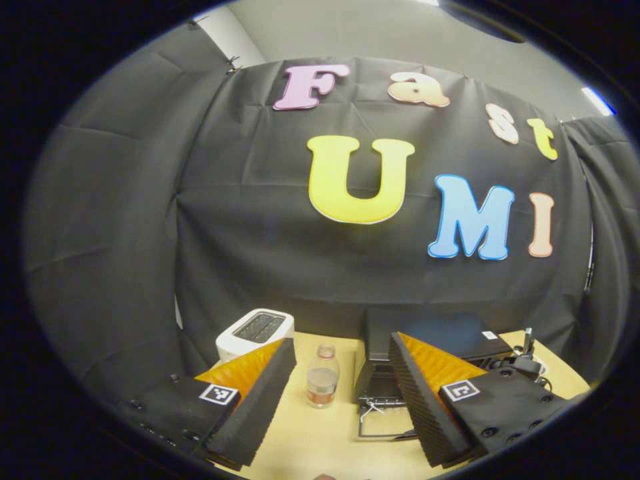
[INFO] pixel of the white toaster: x=256, y=329
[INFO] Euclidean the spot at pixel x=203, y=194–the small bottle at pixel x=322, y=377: 77.5 cm
